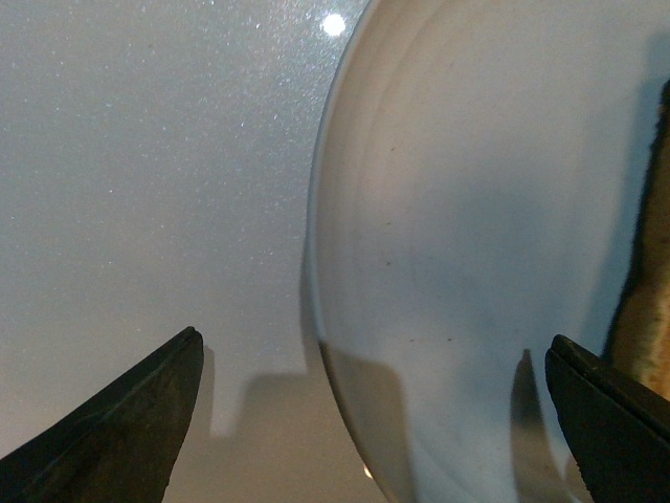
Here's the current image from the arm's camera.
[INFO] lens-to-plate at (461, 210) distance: 112 millimeters
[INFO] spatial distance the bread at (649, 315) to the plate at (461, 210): 53 millimeters
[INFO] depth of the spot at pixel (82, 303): 112 millimeters
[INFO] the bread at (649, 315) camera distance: 103 millimeters
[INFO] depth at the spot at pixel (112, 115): 111 millimeters
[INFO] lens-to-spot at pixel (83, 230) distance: 111 millimeters
